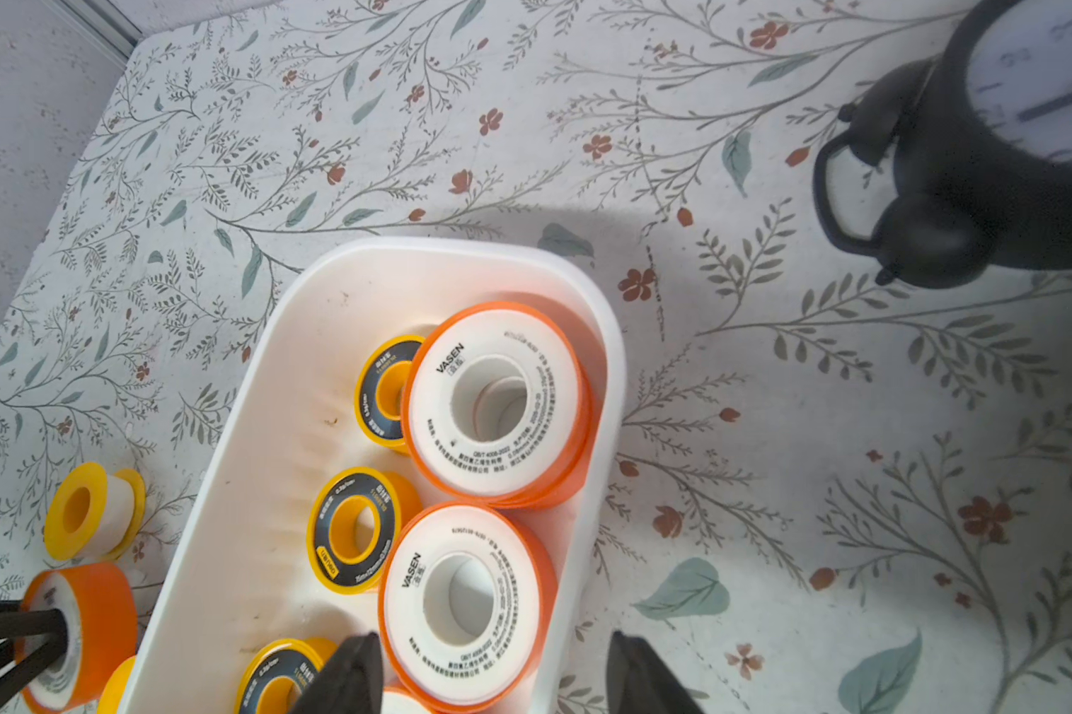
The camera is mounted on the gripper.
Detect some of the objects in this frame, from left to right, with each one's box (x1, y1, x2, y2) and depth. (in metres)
- yellow tape roll: [306, 467, 421, 594], 0.220 m
- yellow tape roll: [354, 335, 425, 454], 0.243 m

